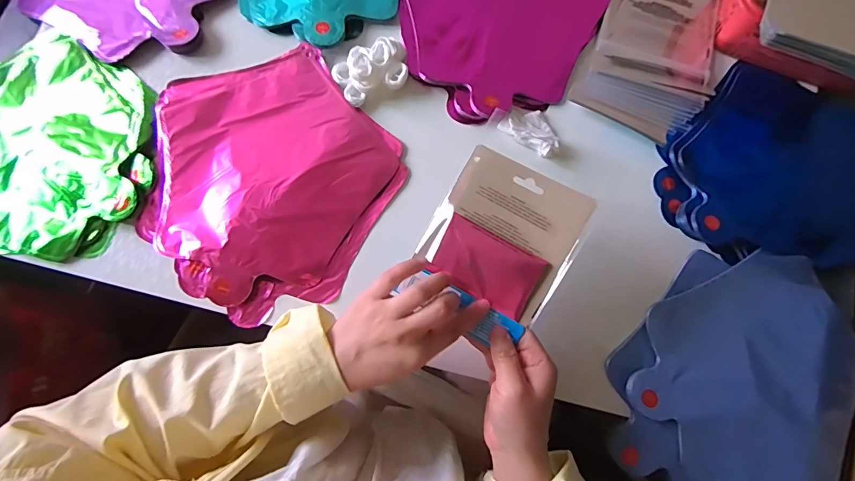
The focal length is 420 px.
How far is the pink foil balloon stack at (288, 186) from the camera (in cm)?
42.4
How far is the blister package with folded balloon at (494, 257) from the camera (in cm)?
36.0
